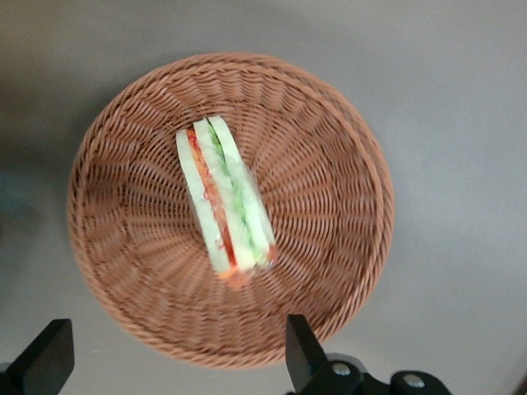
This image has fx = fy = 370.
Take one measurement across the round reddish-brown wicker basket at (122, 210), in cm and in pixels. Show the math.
Real size ~ 29.2 cm
Edges: (87, 281), (373, 138)
Size in pixels = sqrt((373 - 87)**2 + (281 - 138)**2) = 320 px
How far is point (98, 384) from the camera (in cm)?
43.3
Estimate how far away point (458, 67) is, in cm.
35.0
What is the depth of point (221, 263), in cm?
26.2
